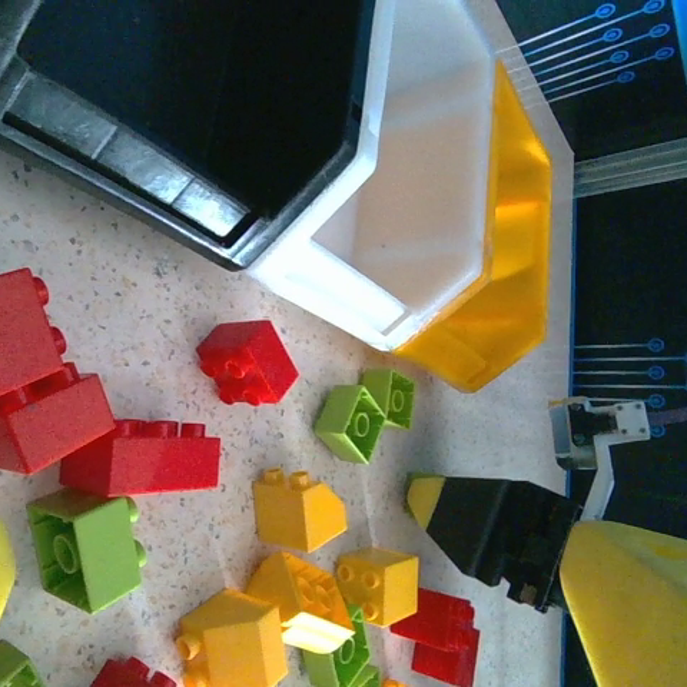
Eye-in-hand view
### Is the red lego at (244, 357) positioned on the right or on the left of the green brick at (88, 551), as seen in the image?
Right

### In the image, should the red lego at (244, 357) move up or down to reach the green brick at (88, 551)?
Down

